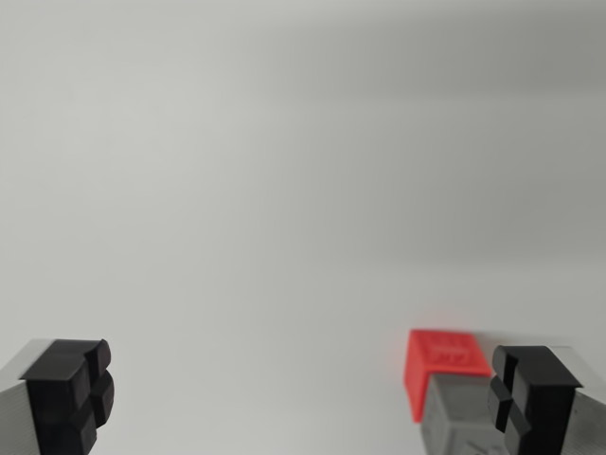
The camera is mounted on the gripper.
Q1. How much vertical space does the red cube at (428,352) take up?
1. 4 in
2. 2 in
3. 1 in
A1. 2

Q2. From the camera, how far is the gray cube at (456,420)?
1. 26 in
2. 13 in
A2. 2

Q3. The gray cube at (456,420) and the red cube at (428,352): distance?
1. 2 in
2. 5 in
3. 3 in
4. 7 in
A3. 3

